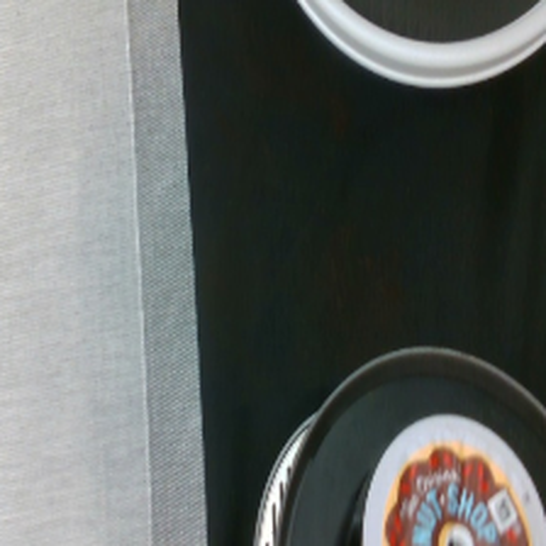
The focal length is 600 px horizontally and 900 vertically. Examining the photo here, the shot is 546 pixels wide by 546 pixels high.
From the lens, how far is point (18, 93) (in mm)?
490

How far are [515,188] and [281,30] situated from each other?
204mm

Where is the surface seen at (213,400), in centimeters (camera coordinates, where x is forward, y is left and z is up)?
(46.1, 5.3, -6.6)

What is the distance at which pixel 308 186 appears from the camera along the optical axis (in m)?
0.476

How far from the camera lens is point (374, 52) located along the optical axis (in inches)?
18.31

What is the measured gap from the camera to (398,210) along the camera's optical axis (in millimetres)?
472

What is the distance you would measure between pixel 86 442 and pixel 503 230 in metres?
0.340

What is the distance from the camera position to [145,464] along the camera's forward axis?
45.9 centimetres

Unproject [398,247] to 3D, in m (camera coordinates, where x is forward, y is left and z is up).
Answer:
(0.470, -0.092, 0.014)

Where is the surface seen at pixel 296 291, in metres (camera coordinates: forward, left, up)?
(0.468, -0.011, -0.009)

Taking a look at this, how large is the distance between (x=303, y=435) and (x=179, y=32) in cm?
23.9

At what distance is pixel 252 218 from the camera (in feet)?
1.558

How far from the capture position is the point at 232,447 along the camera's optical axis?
0.457 meters

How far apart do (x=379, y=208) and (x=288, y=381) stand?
116 mm

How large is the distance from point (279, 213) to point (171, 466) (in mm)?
155

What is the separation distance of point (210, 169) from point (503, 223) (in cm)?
23.1

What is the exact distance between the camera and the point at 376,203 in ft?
1.553

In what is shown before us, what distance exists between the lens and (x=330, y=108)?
0.482m
